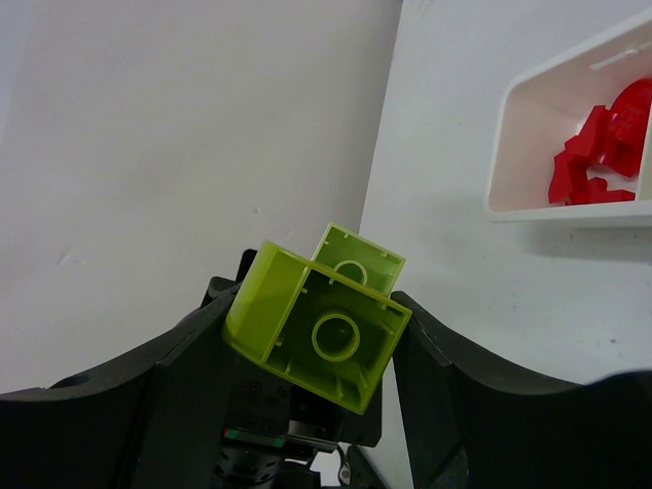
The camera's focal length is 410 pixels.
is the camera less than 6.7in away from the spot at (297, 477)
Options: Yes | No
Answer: No
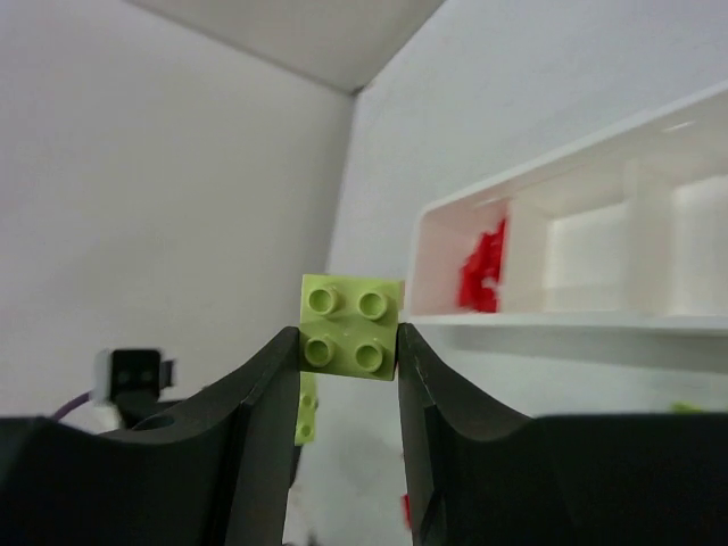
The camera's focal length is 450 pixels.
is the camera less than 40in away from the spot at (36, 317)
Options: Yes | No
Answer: Yes
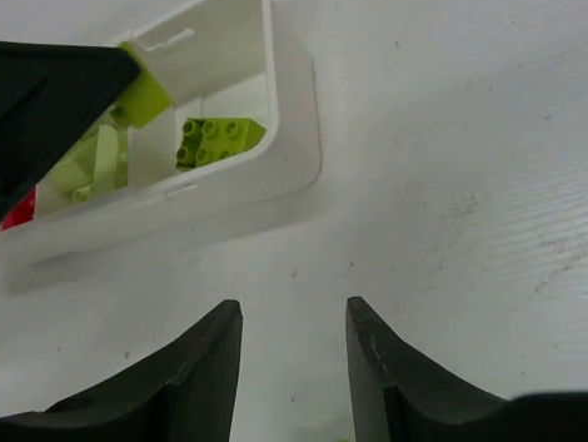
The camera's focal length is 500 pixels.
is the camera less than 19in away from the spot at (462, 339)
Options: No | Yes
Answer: Yes
